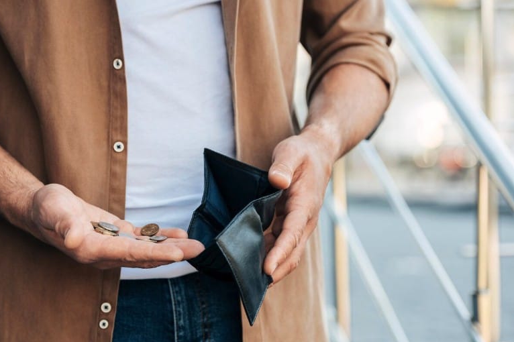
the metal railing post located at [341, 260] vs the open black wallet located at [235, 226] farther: the metal railing post
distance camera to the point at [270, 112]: 124.2 cm
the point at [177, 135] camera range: 120.1 cm
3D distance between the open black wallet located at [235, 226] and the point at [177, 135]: 18.8 cm
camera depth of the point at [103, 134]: 117.9 cm
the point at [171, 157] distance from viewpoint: 119.7 cm
